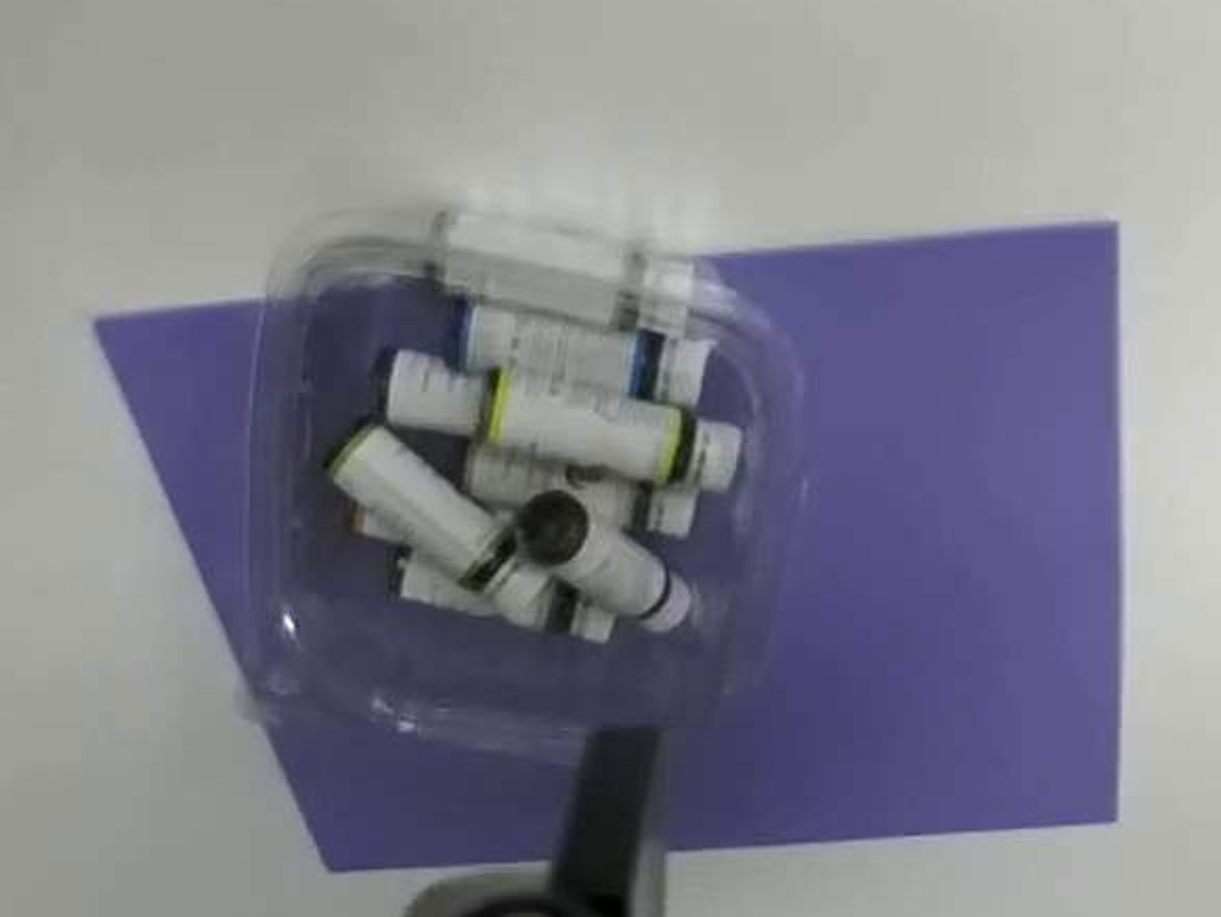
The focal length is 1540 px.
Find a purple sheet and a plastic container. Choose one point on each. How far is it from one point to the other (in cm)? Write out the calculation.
Purple sheet: pixel (955, 525), depth ≈ 53.5 cm
Plastic container: pixel (418, 678), depth ≈ 58.1 cm
Gap across the image ≈ 20.6 cm
Depth gap = 58.1 − 53.5 = 4.6 cm
Straight-line distance = √(gap across the image² + depth gap²) = √(20.6² + 4.6²) = 21.1 cm
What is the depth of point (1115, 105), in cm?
44.5
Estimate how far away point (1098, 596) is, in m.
0.554
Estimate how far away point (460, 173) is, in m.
0.460
